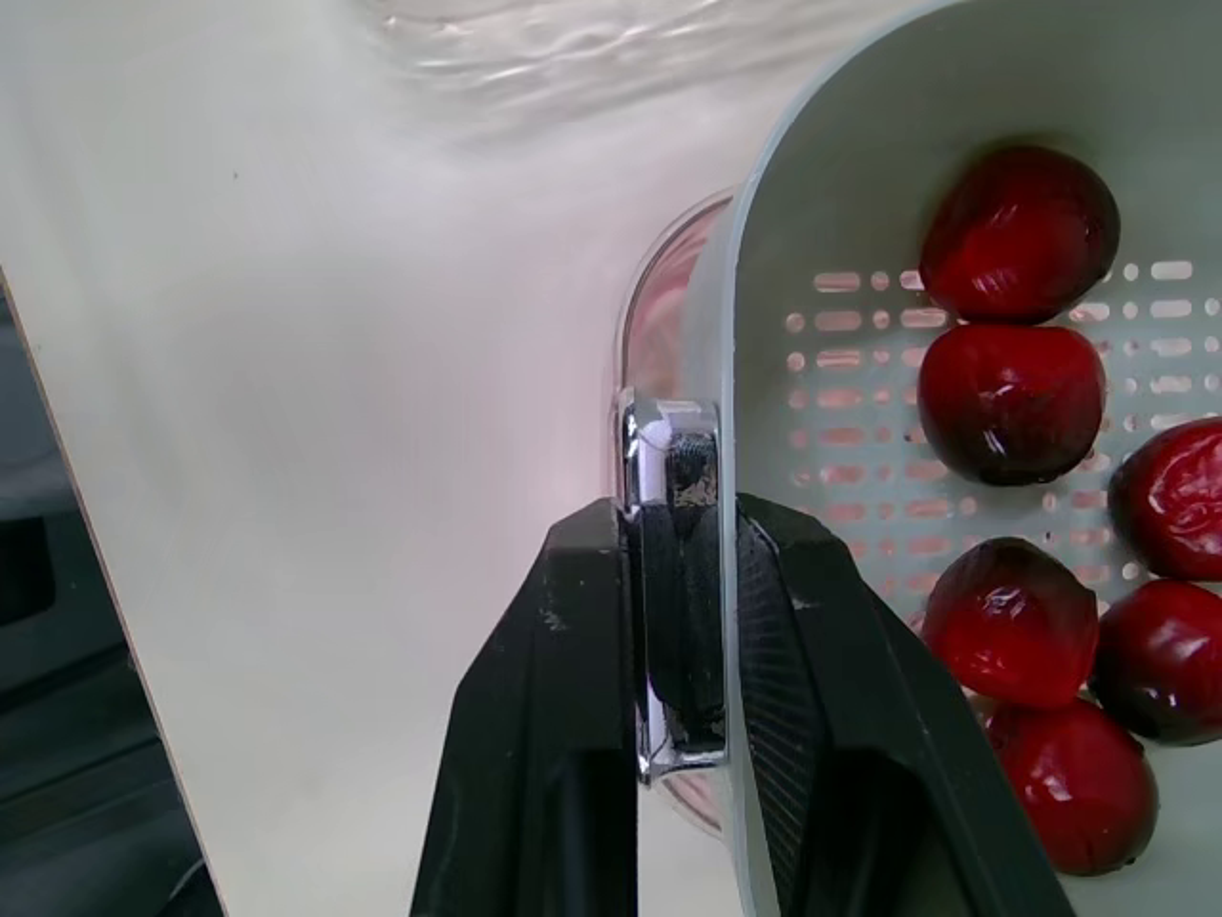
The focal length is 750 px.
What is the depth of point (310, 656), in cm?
23.3
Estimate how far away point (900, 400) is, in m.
0.145
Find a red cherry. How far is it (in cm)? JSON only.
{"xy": [1024, 237], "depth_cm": 12.3}
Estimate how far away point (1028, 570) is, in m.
0.132
